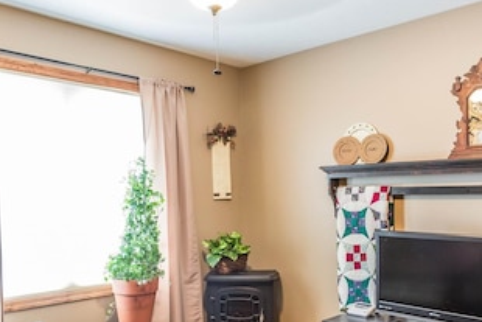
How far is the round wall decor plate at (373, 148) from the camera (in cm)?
342.8
